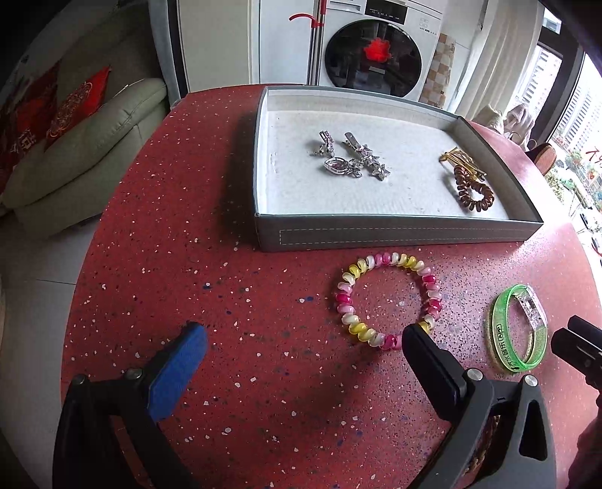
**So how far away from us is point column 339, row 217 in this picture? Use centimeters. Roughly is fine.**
The depth is 12 cm.

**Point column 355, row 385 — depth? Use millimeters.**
Point column 355, row 385 sits about 112 mm away.

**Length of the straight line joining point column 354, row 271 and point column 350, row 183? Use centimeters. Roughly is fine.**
Close to 8 cm.

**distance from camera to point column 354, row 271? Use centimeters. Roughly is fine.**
The camera is 14 cm from point column 354, row 271.

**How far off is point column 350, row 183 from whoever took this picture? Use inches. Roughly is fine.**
Approximately 7 in.

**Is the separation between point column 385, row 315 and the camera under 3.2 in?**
no

